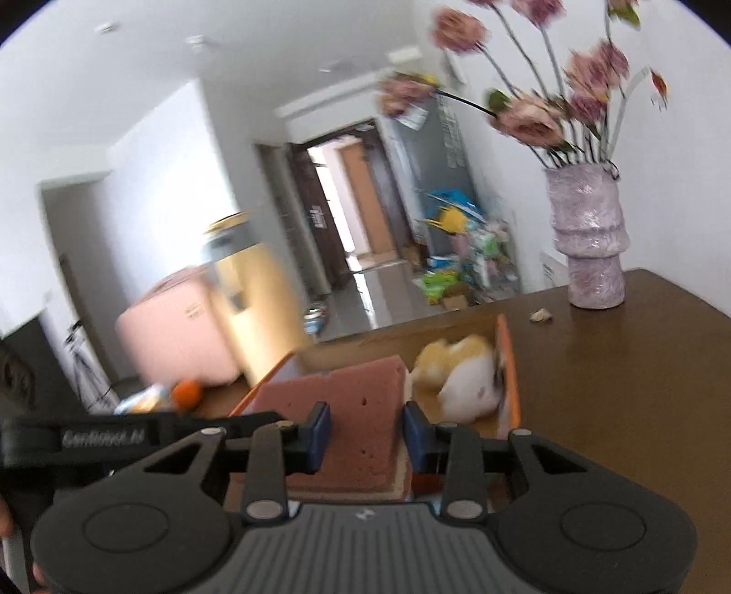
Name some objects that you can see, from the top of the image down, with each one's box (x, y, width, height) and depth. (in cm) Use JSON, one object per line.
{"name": "pink flower", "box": [380, 74, 55, 43], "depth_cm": 34.5}
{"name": "pink flower", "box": [570, 92, 36, 32], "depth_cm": 29.4}
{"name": "pink flower", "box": [491, 95, 73, 53], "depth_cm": 29.1}
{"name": "pink textured vase", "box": [546, 164, 83, 145], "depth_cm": 42.0}
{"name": "yellow bottle", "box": [204, 212, 109, 174], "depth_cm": 54.2}
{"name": "pink case", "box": [117, 266, 125, 120], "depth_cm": 63.4}
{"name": "cardboard box", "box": [441, 295, 28, 16], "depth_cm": 217.5}
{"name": "small beige object", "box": [530, 308, 23, 15], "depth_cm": 51.7}
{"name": "cardboard box", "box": [232, 308, 288, 130], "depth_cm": 47.8}
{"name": "white plush toy", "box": [438, 352, 64, 71], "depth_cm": 34.8}
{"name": "orange fruit", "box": [170, 380, 34, 32], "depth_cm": 61.6}

